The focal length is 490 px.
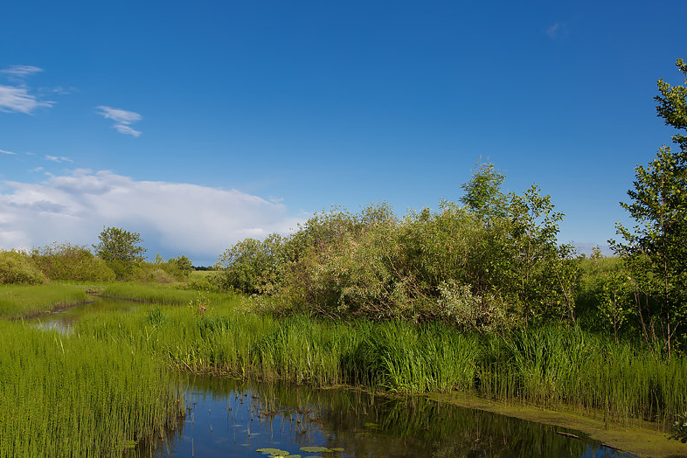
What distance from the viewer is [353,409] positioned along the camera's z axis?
32.6ft

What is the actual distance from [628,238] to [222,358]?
1042 centimetres

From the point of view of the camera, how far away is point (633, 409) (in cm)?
948

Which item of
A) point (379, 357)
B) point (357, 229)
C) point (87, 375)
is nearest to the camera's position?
point (87, 375)

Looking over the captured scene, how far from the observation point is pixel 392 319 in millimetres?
14374

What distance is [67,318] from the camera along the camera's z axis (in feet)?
82.2

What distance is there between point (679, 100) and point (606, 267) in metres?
10.3

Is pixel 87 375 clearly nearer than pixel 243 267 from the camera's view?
Yes

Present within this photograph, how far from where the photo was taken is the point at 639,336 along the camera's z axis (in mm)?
12070

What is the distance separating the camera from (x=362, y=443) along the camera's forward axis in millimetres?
7847

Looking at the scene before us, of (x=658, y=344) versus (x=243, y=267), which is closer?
(x=658, y=344)

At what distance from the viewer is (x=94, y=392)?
698 cm

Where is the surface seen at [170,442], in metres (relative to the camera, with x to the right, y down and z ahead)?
(-2.96, 3.66, 7.86)

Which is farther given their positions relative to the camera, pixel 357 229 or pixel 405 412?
pixel 357 229

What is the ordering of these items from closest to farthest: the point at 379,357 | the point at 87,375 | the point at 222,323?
the point at 87,375, the point at 379,357, the point at 222,323

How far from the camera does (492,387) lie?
35.7 ft

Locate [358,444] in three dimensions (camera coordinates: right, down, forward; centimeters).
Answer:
(24, 356, 780)

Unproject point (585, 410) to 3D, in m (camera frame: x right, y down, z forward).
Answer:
(4.78, 3.64, 9.86)

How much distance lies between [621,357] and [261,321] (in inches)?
370

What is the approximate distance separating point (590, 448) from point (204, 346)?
967 centimetres

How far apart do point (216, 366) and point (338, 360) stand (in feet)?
11.5

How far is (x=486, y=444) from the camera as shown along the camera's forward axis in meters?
7.97

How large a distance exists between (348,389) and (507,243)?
527cm
